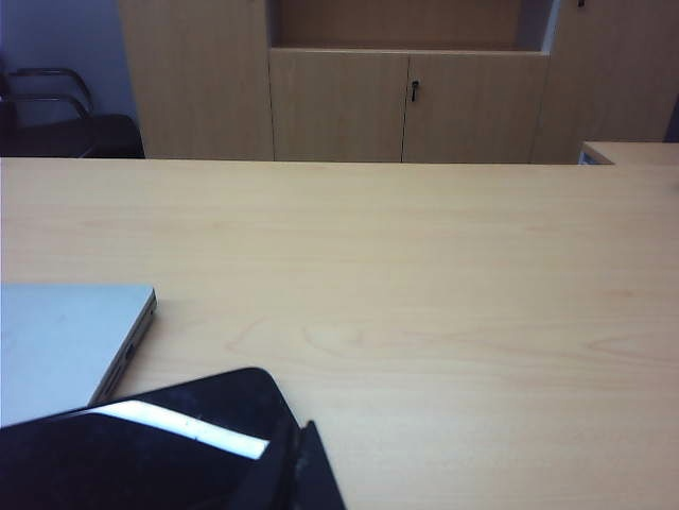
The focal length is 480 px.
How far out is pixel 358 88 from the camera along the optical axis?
1820 millimetres

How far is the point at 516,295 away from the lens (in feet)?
1.368

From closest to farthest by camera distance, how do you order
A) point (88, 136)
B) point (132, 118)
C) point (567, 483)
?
1. point (567, 483)
2. point (88, 136)
3. point (132, 118)

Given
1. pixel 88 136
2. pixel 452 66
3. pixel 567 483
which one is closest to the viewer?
pixel 567 483

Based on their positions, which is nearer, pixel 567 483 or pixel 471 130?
pixel 567 483

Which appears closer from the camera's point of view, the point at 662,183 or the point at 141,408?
the point at 141,408

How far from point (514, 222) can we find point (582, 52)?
156.9 cm

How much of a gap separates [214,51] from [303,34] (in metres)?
0.532

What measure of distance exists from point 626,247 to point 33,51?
2.535m

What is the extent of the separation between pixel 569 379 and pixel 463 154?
5.647ft

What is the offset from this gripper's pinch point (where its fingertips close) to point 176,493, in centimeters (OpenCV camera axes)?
(-7.2, 7.8, 13.7)

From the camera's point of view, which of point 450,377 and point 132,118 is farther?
point 132,118

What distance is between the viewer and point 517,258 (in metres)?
0.474

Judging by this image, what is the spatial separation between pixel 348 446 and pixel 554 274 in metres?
0.273

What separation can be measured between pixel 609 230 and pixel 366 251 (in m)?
0.277

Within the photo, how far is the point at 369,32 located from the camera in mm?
2133

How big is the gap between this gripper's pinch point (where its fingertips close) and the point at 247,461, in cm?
17.6

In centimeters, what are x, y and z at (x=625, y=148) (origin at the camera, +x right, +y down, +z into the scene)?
(74.3, -27.9, 128.8)

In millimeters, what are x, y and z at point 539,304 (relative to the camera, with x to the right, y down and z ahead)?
(163, 43, 406)

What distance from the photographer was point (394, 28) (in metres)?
2.126

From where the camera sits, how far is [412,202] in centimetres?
59.4

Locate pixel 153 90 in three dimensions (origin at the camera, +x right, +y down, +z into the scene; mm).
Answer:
(-716, -605, 1807)

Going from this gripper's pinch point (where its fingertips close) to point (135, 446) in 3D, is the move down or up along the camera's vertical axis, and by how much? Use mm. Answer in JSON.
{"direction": "down", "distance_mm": 61}

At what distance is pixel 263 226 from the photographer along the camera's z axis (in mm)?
525

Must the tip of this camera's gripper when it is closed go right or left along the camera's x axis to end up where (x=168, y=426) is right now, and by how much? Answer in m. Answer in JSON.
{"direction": "left", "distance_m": 0.086}

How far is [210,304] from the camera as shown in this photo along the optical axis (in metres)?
0.396

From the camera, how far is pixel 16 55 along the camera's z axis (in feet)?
7.112
